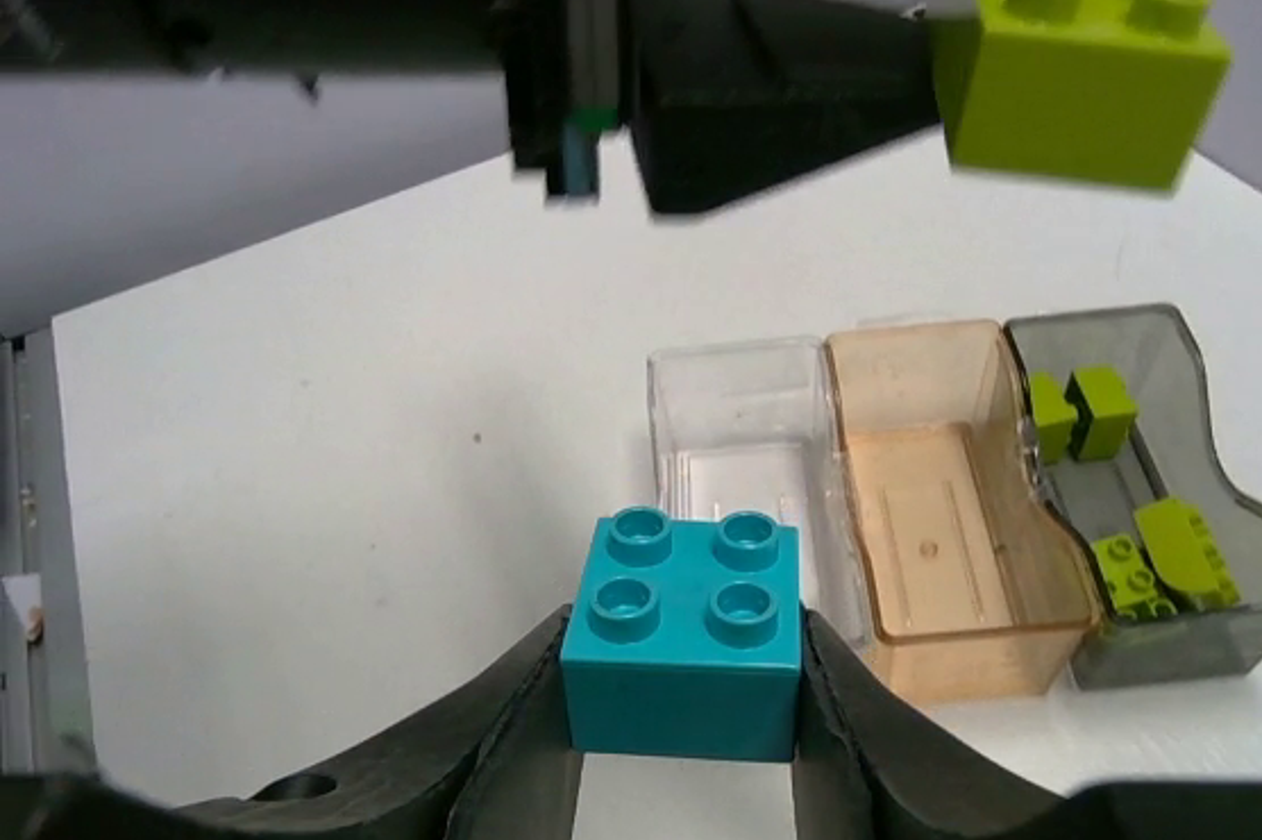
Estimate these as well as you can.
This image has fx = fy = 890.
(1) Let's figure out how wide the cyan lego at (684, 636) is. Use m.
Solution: It measures about 0.032 meters.
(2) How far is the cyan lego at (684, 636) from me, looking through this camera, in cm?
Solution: Its depth is about 11.9 centimeters.
